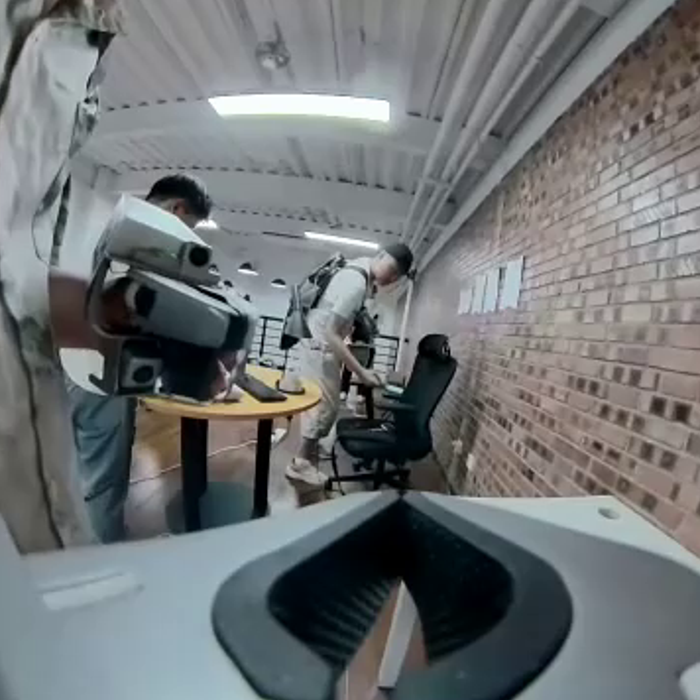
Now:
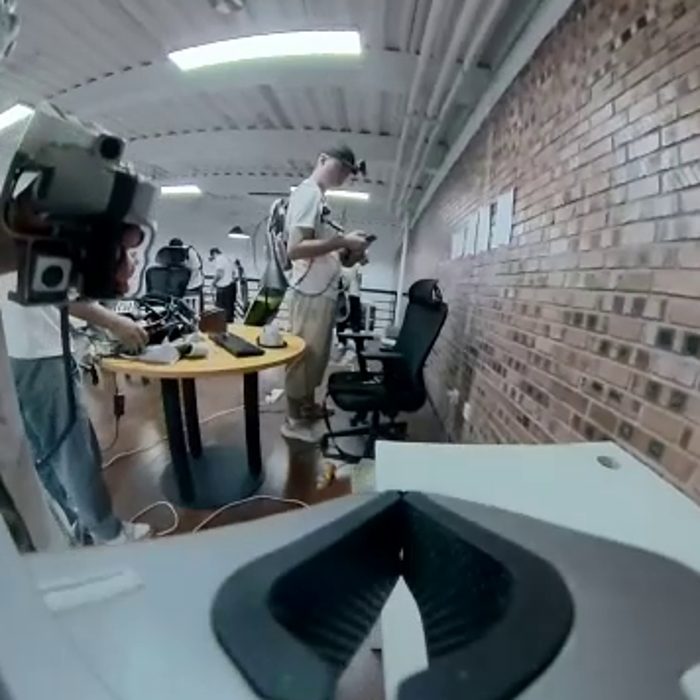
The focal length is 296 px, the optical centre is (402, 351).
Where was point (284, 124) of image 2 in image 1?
[304, 173]
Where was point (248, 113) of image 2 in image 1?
[271, 158]
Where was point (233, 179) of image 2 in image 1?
[248, 218]
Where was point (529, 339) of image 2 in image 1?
[535, 398]
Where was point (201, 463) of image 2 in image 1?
[207, 498]
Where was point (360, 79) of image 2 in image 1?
[382, 140]
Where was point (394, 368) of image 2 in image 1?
[404, 419]
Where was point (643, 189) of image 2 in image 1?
[643, 274]
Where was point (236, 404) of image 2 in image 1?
[242, 441]
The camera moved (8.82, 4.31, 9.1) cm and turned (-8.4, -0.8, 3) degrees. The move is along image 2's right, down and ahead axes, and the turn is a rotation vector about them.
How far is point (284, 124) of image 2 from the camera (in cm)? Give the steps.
In image 1: (304, 173)
Lens distortion: too large to triangulate
Estimated depth ≈ 295.0 cm
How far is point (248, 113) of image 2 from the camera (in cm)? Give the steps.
In image 1: (271, 158)
Lens distortion: too large to triangulate
Estimated depth ≈ 262.8 cm
